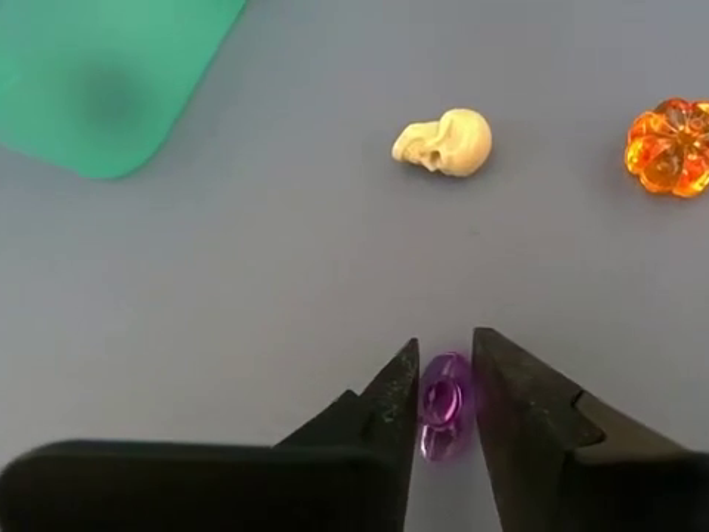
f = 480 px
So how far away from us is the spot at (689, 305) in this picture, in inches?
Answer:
4.0 in
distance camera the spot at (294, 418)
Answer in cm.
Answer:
11.7 cm
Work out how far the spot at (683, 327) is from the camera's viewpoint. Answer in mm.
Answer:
99 mm
